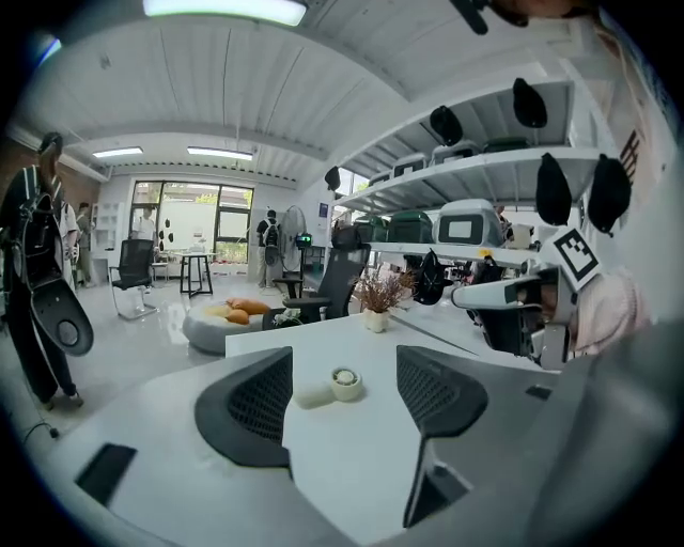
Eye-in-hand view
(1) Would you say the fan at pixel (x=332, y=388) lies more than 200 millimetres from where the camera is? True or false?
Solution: true
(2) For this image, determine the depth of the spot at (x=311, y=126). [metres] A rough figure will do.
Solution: Approximately 2.01 metres.
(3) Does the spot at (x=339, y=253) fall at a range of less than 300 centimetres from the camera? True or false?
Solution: true
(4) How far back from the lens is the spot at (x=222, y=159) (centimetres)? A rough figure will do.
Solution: Depth: 268 centimetres.
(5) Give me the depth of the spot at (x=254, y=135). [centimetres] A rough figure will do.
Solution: Looks like 199 centimetres.
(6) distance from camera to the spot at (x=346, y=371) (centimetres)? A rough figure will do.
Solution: 32 centimetres or so.
